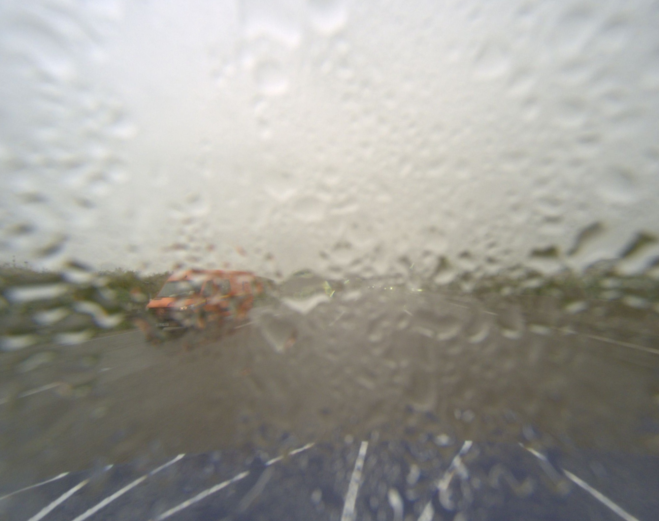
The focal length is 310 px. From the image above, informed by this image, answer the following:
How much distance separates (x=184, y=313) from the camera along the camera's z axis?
40.8ft

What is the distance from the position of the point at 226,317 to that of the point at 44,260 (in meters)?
11.6

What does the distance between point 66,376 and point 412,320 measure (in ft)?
36.1

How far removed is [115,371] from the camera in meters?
7.04

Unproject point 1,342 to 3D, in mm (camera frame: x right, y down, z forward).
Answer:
(-10174, 2646, 10811)

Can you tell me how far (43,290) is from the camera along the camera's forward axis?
1748cm

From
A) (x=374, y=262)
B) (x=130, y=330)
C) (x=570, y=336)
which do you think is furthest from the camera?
(x=130, y=330)

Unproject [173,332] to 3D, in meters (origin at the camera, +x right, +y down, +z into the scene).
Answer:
(-6.20, 2.99, 13.08)

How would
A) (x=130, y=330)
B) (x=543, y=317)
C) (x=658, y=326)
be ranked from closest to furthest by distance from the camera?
(x=658, y=326) → (x=543, y=317) → (x=130, y=330)

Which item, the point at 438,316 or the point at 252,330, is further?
the point at 438,316

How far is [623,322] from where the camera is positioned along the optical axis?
723 centimetres

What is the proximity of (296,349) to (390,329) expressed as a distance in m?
4.00

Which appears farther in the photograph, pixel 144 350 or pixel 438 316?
pixel 438 316

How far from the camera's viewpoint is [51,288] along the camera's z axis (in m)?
17.8

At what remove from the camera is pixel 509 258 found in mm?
2802

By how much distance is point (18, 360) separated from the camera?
9.28m

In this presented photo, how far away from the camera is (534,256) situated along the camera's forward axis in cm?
251

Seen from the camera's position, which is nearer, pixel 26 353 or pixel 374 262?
pixel 374 262

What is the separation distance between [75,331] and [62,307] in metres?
5.35

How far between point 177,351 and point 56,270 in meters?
16.3

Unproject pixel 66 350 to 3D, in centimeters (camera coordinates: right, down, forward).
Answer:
(-800, 284, 1034)

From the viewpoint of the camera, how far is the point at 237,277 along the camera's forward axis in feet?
56.1

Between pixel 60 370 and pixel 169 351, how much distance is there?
218cm
